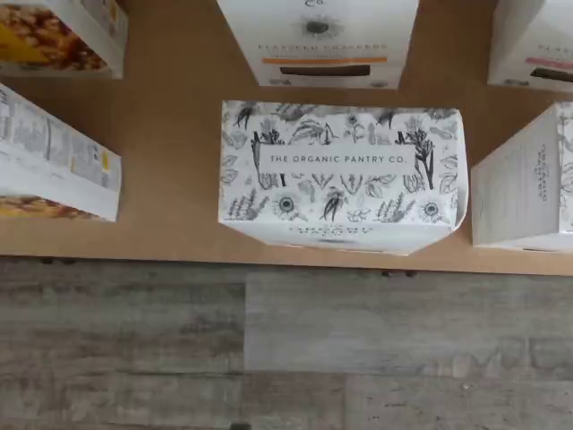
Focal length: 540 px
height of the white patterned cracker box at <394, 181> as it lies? Its top is 7.6 in up.
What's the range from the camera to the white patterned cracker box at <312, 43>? It's 14.8 in away.
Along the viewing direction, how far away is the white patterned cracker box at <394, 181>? Close to 10.3 in.
